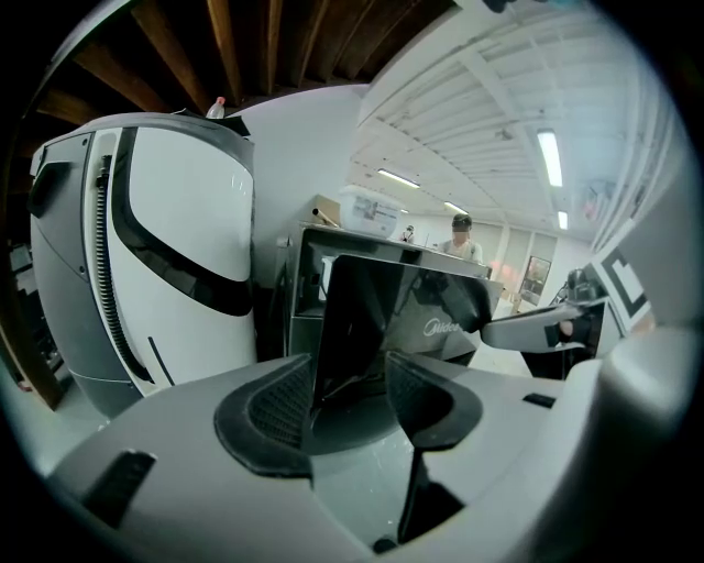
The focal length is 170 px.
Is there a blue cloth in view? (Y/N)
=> N
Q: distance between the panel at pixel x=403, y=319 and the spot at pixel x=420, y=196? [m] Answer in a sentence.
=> The actual distance between the panel at pixel x=403, y=319 and the spot at pixel x=420, y=196 is close to 5.38 m.
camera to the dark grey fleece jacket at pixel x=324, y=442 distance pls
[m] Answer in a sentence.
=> The camera can't see the dark grey fleece jacket from here.
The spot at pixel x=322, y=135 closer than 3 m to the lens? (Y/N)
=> Y
